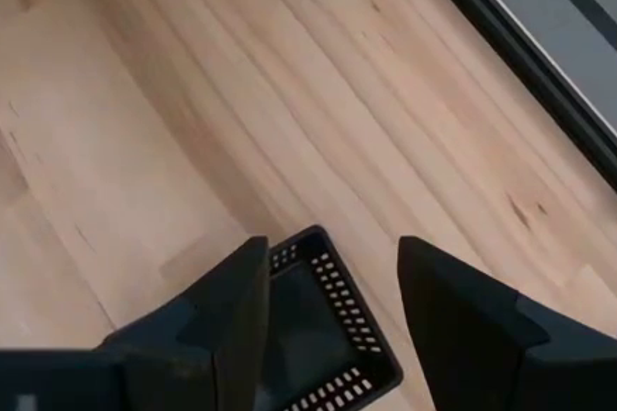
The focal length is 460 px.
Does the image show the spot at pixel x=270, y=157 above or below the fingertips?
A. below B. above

B

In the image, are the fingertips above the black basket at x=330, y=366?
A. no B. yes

B

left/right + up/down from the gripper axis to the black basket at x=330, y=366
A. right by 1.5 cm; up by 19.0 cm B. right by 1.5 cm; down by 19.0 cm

B

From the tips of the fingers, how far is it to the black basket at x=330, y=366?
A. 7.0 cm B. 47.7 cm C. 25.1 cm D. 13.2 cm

C

